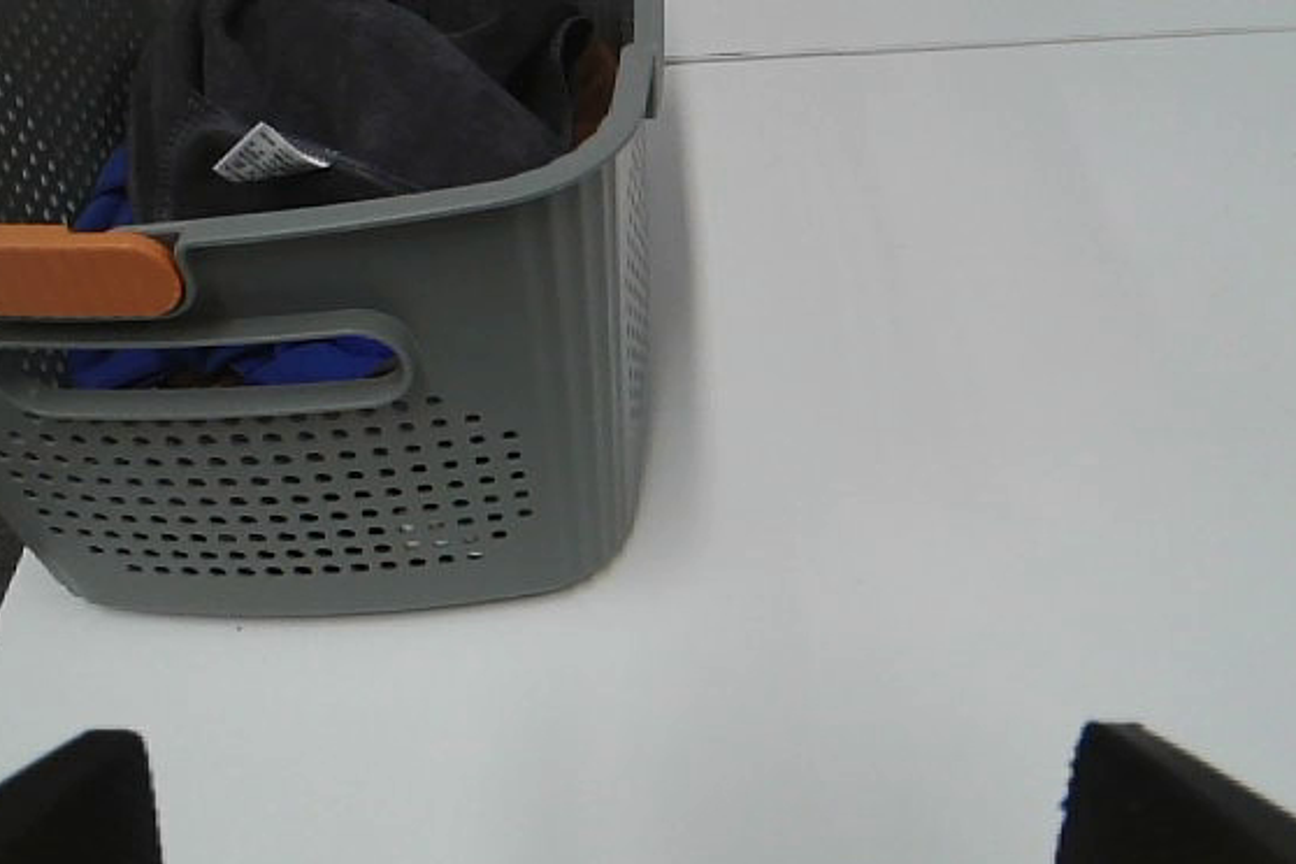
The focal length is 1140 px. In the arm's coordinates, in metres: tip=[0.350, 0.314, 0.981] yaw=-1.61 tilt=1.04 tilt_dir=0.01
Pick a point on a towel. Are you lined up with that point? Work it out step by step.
Towel: pixel (337, 94)
Going straight down, the gripper lands: below the image
Error right in the image ≈ -0.124 m
Error up in the image ≈ 0.386 m
Image right, in the arm's axes = (cos(yaw), sin(yaw)) = (cos(-1.61), sin(-1.61)) = (-0.039, -0.999)
Image up, in the arm's axes = (-sin(yaw), cos(yaw)) = (0.999, -0.039)
Move = error right × image right + error up × image up = -0.124 × (-0.039, -0.999) + 0.386 × (0.999, -0.039) = (0.390, 0.109) m
Target = tip + move = (0.350, 0.314) + (0.390, 0.109) = (0.740, 0.423) m
Length of the move = √(0.390² + 0.109²) = 0.405 m
Lined up (within 0.02 m)? 0.405 ≥ 0.02, so no
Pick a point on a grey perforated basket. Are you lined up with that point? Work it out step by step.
Grey perforated basket: pixel (337, 488)
Going straight down, the gripper lands: below the image
Error right in the image ≈ -0.098 m
Error up in the image ≈ 0.187 m
Image right, in the arm's axes = (cos(yaw), sin(yaw)) = (cos(-1.61), sin(-1.61)) = (-0.039, -0.999)
Image up, in the arm's axes = (-sin(yaw), cos(yaw)) = (0.999, -0.039)
Move = error right × image right + error up × image up = -0.098 × (-0.039, -0.999) + 0.187 × (0.999, -0.039) = (0.191, 0.091) m
Target = tip + move = (0.350, 0.314) + (0.191, 0.091) = (0.541, 0.405) m
Length of the move = √(0.191² + 0.091²) = 0.212 m
Lined up (within 0.02 m)? 0.212 ≥ 0.02, so no
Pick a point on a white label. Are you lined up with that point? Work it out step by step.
White label: pixel (263, 154)
Going straight down, the gripper lands: below the image
Error right in the image ≈ -0.134 m
Error up in the image ≈ 0.312 m
Image right, in the arm's axes = (cos(yaw), sin(yaw)) = (cos(-1.61), sin(-1.61)) = (-0.039, -0.999)
Image up, in the arm's axes = (-sin(yaw), cos(yaw)) = (0.999, -0.039)
Move = error right × image right + error up × image up = -0.134 × (-0.039, -0.999) + 0.312 × (0.999, -0.039) = (0.317, 0.122) m
Target = tip + move = (0.350, 0.314) + (0.317, 0.122) = (0.667, 0.436) m
Length of the move = √(0.317² + 0.122²) = 0.340 m
Lined up (within 0.02 m)? 0.340 ≥ 0.02, so no
